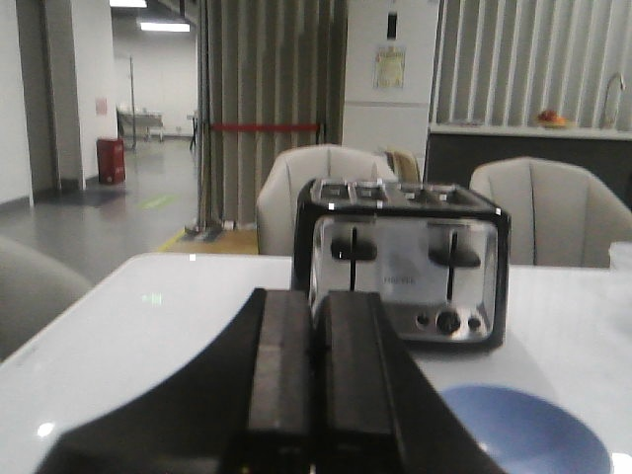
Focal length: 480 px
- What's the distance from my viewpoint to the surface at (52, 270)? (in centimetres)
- 72.3 cm
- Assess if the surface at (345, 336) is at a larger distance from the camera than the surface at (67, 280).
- Nope
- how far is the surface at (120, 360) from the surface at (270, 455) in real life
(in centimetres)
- 53.2 cm
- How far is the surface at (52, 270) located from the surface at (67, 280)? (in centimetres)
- 2.6 cm
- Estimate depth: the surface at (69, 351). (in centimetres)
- 55.9 cm
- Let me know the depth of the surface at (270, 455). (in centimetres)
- 7.0 cm
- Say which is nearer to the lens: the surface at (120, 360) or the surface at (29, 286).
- The surface at (120, 360)
